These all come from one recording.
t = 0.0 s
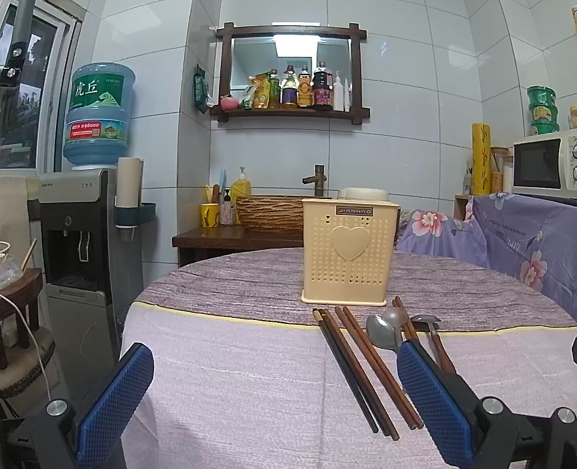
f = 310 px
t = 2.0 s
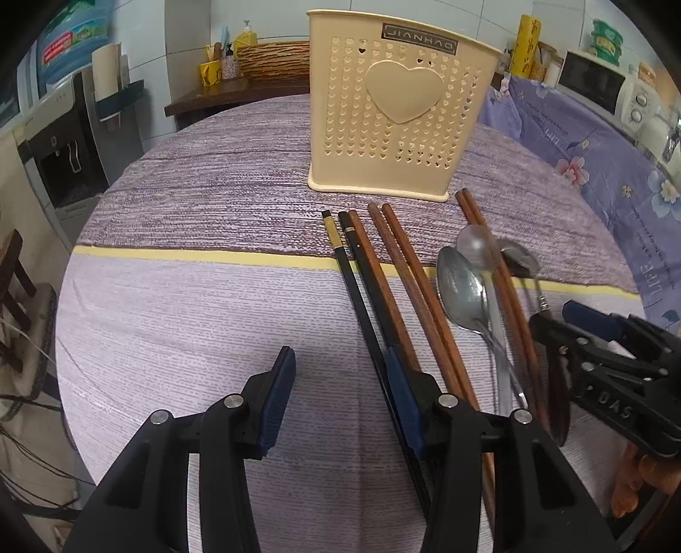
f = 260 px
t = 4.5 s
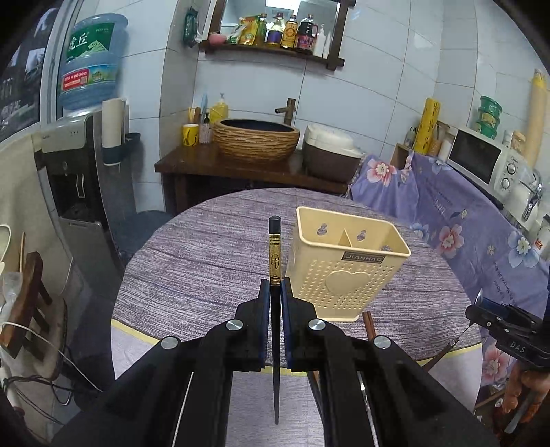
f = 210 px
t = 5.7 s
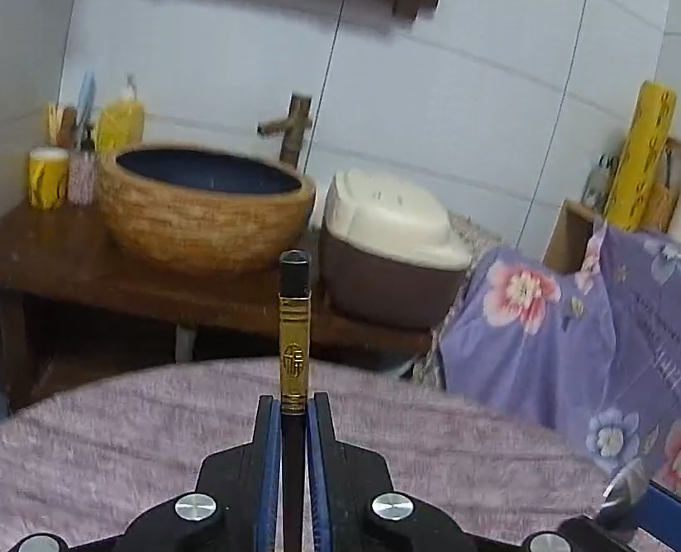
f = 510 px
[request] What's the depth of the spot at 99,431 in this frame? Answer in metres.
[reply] 0.421
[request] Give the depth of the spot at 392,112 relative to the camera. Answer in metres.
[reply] 1.107
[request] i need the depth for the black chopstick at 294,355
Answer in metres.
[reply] 0.108
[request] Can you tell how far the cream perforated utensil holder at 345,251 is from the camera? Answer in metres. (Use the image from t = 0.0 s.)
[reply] 0.433
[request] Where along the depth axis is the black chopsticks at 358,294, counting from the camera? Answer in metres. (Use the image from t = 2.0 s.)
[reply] 0.151
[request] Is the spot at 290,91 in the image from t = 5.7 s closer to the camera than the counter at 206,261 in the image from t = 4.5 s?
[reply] No.
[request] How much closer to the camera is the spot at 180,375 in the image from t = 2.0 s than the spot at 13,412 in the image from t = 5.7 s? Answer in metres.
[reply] 0.648
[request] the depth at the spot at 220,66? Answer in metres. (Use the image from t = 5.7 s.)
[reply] 1.007
